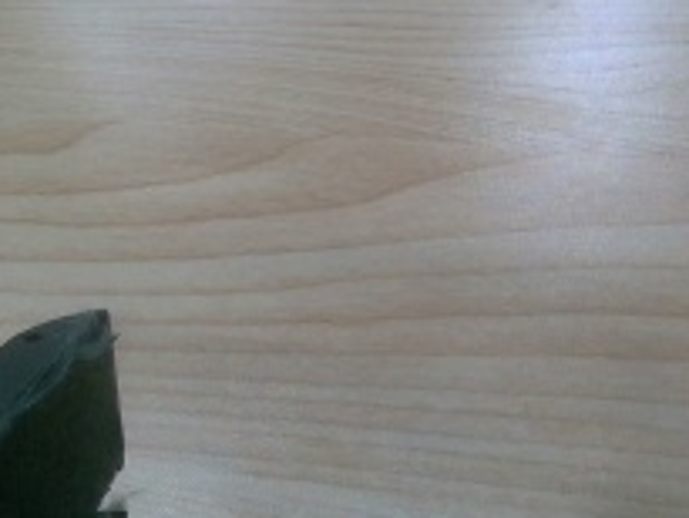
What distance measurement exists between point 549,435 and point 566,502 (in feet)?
0.04

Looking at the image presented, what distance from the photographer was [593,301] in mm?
135

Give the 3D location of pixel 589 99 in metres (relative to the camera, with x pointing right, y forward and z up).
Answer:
(0.058, 0.174, 0.037)

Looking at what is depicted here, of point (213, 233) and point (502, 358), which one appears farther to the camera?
point (213, 233)

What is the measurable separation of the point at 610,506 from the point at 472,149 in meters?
0.09

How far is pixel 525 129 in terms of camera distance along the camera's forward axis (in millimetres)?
169

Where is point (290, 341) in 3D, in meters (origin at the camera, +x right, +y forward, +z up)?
(-0.010, 0.136, -0.016)

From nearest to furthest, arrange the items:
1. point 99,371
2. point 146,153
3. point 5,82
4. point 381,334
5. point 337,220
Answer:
point 99,371 < point 381,334 < point 337,220 < point 146,153 < point 5,82

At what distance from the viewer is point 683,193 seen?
151 mm

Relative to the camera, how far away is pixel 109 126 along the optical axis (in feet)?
0.61

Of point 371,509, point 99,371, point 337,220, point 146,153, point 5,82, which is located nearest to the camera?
point 99,371

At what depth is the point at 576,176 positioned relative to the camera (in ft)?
0.52

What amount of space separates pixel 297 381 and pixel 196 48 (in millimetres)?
113

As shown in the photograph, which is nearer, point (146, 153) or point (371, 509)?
point (371, 509)

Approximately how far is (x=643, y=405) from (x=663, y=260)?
0.03m

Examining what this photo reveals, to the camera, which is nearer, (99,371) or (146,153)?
(99,371)

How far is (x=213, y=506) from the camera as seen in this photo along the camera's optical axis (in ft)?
0.38

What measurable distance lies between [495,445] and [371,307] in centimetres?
3.6

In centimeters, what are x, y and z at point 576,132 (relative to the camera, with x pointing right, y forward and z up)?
(5.2, 16.6, 2.8)

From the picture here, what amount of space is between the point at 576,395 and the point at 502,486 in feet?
0.07

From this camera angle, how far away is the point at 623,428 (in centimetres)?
11.7

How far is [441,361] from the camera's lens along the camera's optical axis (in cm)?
13.0

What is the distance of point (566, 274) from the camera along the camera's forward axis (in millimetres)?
140
